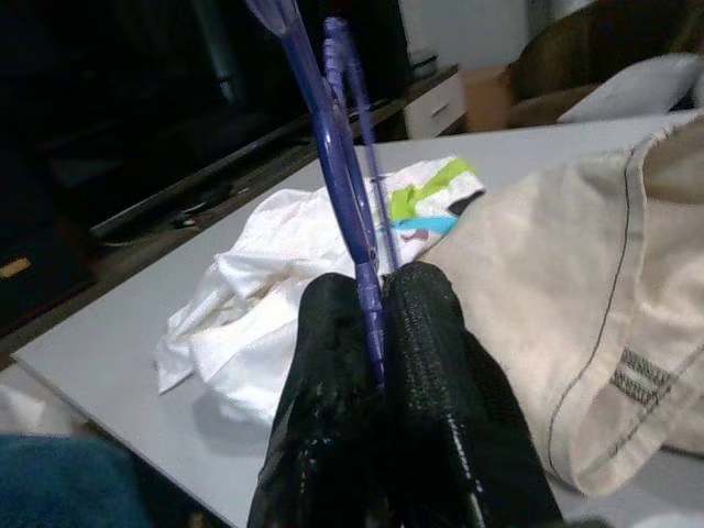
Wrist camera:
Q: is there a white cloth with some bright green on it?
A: yes, there's a white cloth with a bright green patch on the table.
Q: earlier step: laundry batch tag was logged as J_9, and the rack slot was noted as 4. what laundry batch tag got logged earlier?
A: J_9
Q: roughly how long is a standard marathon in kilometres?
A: about 42 km
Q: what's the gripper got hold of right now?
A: a purple hanger
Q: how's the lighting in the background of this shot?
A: it's pretty dim back there, with the left side almost black.
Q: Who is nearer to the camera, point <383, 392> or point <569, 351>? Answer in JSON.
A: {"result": "point <383, 392>"}
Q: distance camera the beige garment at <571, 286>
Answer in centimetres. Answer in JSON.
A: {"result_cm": 22.7}
